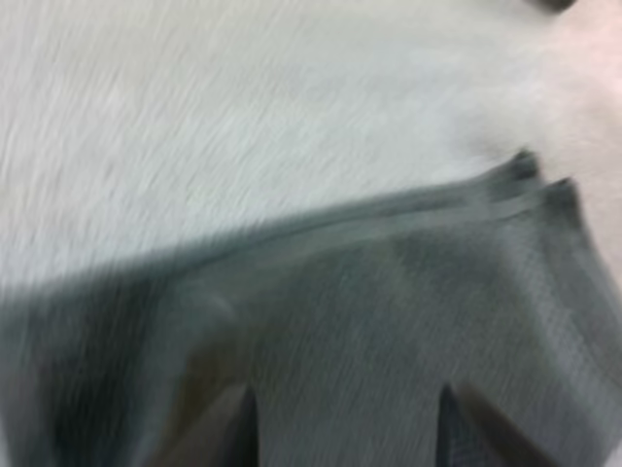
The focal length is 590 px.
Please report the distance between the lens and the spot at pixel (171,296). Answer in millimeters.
Approx. 188 millimeters.
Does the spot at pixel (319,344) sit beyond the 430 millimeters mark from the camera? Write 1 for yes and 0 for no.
0
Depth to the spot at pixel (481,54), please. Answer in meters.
Approx. 0.378 meters.
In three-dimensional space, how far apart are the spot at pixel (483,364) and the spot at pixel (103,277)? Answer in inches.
Approx. 6.6 inches.
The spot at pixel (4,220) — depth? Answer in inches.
Approx. 7.4 inches.
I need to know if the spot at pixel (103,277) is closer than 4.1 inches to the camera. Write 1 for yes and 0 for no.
0
